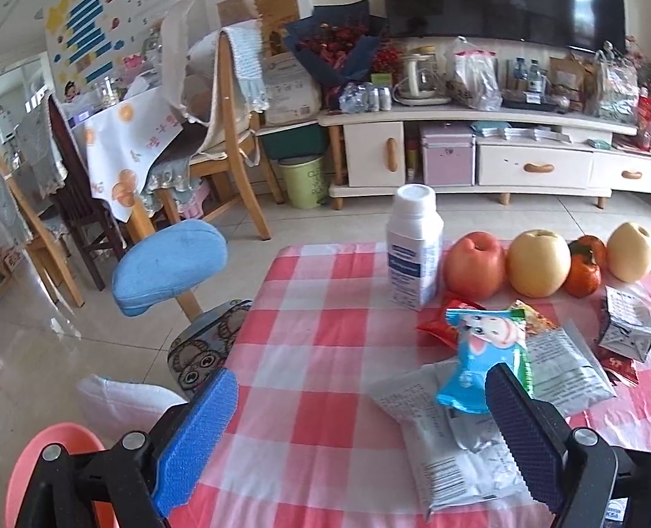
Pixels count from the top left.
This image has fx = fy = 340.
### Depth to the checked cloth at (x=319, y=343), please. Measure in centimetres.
roughly 35.5 centimetres

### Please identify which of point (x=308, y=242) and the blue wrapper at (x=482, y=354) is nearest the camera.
the blue wrapper at (x=482, y=354)

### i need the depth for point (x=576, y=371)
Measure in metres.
roughly 0.198 metres

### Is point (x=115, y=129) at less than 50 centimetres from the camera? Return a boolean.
false

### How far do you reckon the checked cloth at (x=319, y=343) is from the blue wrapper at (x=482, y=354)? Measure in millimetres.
roughly 183 millimetres

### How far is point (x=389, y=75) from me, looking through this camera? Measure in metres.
roughly 1.256 metres

